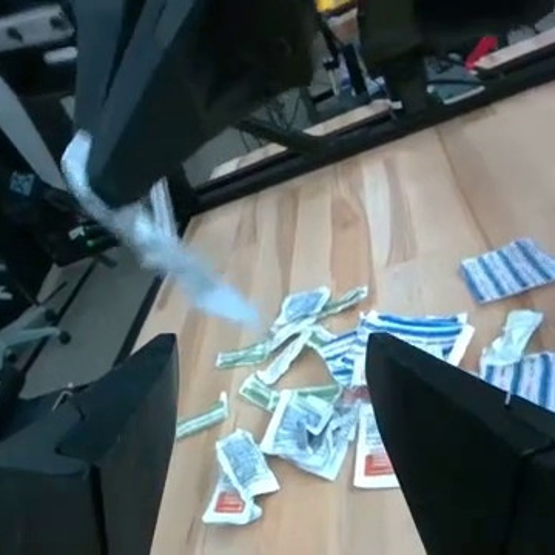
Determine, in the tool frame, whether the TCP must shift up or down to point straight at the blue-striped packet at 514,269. down
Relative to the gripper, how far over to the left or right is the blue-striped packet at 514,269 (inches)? 8.1 in right
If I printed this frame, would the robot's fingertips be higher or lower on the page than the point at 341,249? lower
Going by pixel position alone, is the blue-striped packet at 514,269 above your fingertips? yes
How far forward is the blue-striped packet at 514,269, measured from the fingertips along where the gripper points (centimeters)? 27.2 cm
